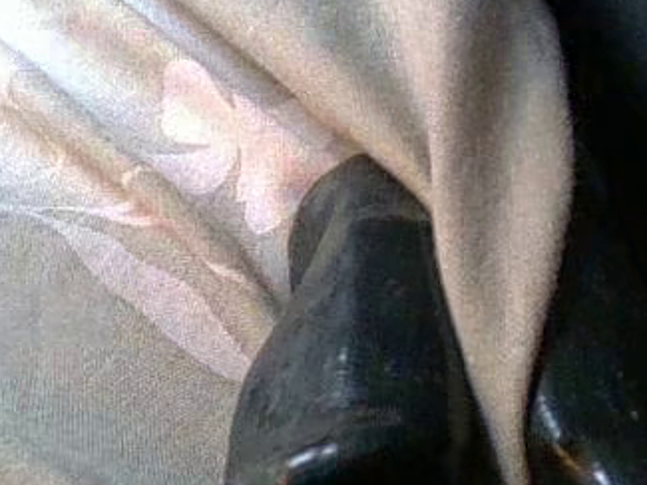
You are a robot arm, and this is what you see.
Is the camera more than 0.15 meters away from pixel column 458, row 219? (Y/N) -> N
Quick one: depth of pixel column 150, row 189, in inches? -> 4.0 inches
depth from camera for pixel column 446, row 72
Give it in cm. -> 7.1 centimeters
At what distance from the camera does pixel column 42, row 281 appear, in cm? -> 9.7 centimeters
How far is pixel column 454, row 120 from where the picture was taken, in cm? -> 6.8 centimeters
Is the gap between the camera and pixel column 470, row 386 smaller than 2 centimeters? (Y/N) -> N
